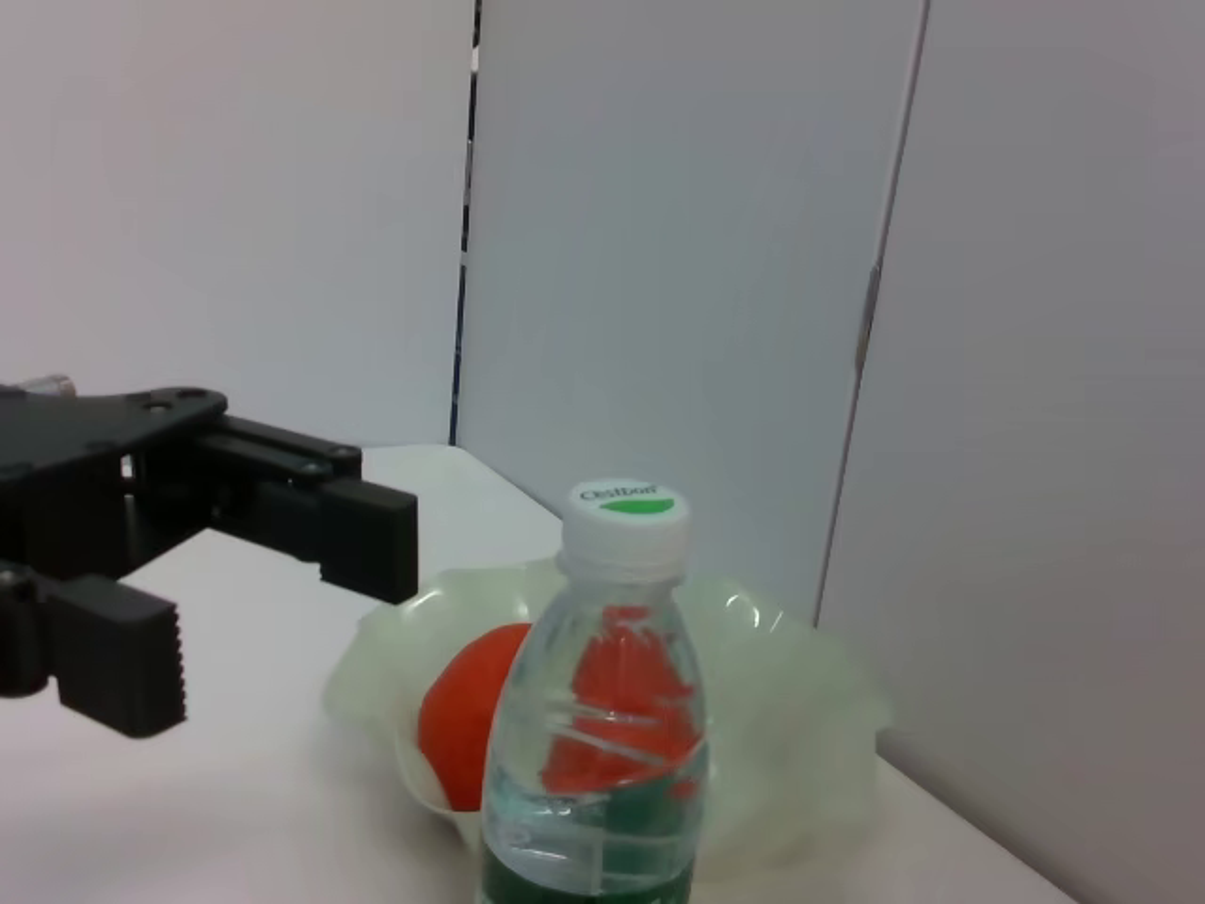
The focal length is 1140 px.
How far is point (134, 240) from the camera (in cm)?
73.3
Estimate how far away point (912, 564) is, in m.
0.505
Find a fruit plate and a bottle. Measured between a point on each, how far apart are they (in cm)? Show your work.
Fruit plate: pixel (797, 714), depth ≈ 48.4 cm
Bottle: pixel (595, 771), depth ≈ 27.8 cm
Difference in the image plane ≈ 8.8 cm
Depth difference = 48.4 - 27.8 = 20.6 cm
Distance = √(difference in the image plane² + depth difference²) = √(8.8² + 20.6²) = 22.4 cm
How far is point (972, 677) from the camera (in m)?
0.482
